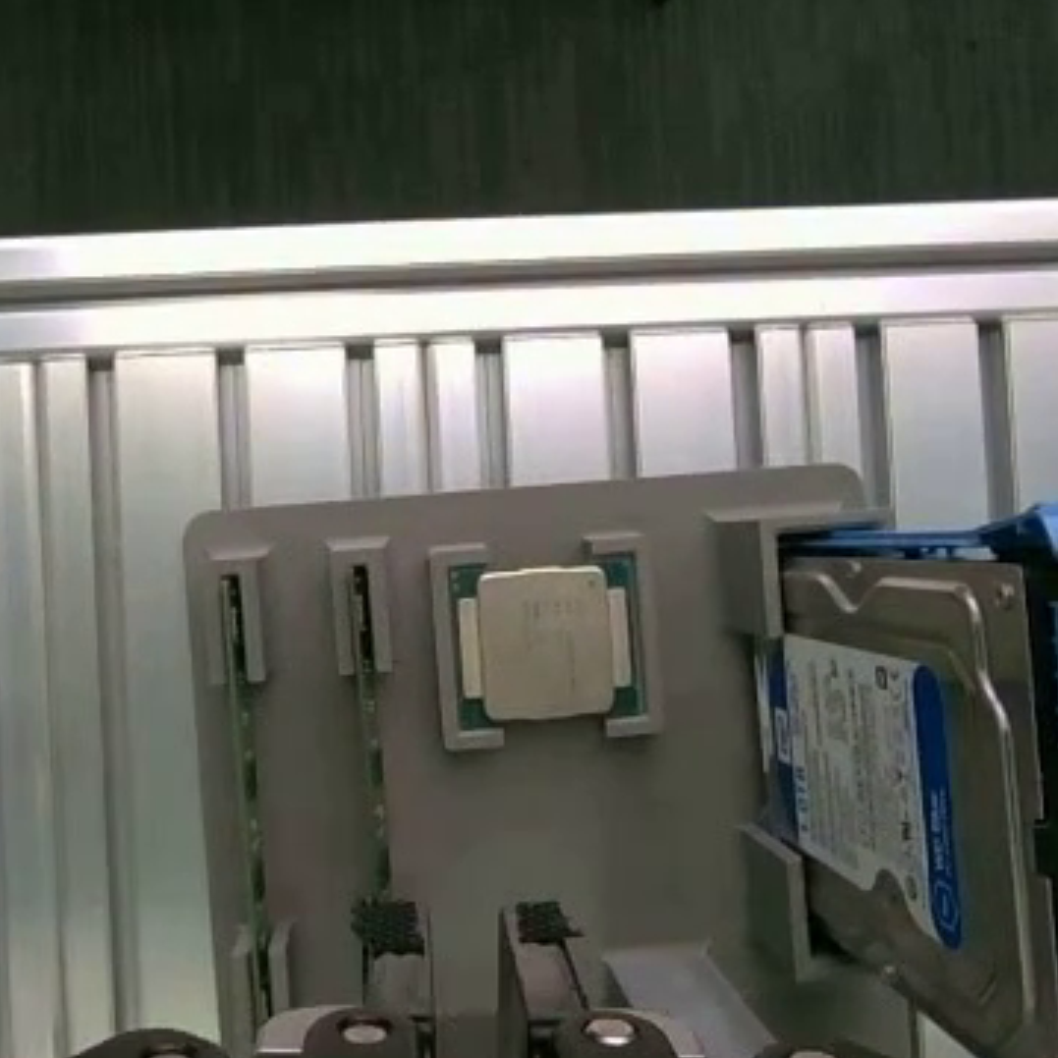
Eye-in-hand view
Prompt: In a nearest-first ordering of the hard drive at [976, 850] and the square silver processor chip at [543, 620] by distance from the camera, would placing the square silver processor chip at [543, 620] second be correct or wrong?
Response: correct

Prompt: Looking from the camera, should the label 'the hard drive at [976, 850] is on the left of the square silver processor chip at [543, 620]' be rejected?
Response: yes

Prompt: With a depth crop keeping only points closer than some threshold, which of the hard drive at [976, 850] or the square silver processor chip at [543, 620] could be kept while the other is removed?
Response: the hard drive

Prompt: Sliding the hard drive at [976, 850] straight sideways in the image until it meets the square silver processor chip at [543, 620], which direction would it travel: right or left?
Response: left

